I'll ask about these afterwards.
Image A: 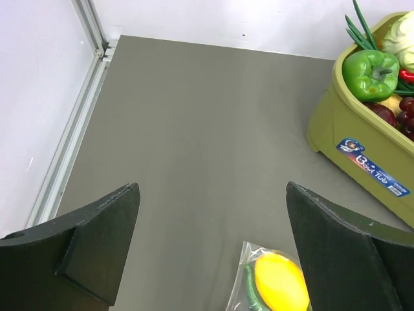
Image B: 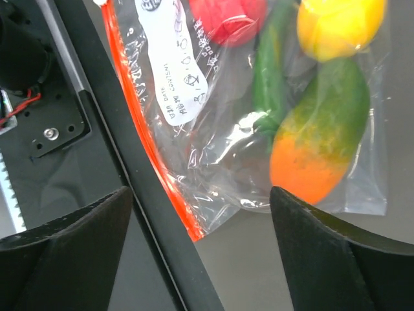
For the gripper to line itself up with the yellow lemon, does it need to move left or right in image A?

Right.

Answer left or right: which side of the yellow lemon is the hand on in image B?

Left.

